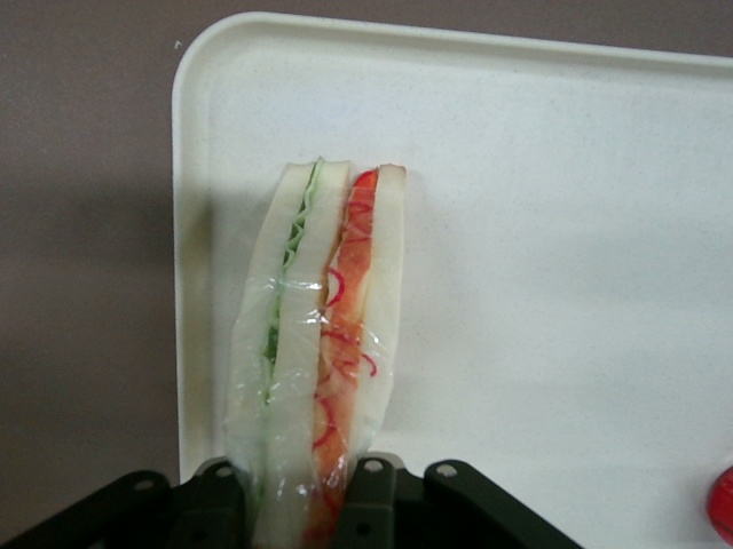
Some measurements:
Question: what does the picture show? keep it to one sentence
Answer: a black gripper is at the bottom of the view around the lower end of a plastic-wrapped sandwich, which is on a white tray on a brownish surface, with part of a red object at the right edge.

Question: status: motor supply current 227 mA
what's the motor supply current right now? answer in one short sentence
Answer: the motor supply current is 227 mA.

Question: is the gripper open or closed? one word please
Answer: open

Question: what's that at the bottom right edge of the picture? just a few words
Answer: part of a round red object

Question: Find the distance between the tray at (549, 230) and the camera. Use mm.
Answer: 199 mm

